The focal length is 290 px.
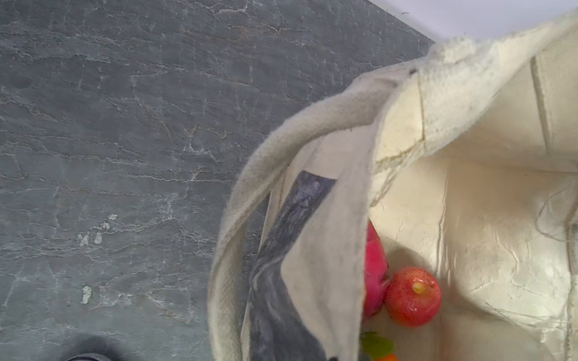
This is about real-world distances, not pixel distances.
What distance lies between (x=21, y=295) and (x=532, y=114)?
16.41 inches

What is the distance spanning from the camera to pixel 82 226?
0.31 m

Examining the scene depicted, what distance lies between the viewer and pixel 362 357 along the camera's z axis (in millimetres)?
74

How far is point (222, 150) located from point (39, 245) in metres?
0.18

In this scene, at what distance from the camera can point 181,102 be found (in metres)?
0.37

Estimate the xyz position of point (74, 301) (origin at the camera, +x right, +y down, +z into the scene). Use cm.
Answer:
(-18.6, 10.3, 29.3)

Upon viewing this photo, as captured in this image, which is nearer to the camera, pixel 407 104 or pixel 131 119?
pixel 407 104

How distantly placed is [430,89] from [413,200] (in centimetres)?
28.3

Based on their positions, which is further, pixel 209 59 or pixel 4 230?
pixel 209 59

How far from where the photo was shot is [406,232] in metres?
0.35

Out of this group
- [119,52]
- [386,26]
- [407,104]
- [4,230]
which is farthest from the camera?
[386,26]

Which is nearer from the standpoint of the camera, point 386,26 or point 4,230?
point 4,230

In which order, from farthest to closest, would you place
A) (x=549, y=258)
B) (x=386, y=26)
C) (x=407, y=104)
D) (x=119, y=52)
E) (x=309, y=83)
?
(x=386, y=26) > (x=309, y=83) > (x=119, y=52) > (x=549, y=258) > (x=407, y=104)

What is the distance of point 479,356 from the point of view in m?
0.25

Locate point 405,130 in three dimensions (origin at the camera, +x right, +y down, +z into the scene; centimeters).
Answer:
(4.0, -1.6, 9.6)

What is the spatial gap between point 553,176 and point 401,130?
22.2 cm

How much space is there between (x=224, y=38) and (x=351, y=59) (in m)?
0.18

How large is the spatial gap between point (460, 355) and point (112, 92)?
0.45m

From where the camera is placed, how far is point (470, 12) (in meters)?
0.48

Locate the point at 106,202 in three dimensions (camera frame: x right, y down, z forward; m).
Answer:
(-0.172, 0.022, 0.321)

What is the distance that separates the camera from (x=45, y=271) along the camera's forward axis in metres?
0.30

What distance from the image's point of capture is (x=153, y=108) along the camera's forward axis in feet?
1.17

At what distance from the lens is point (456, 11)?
484mm
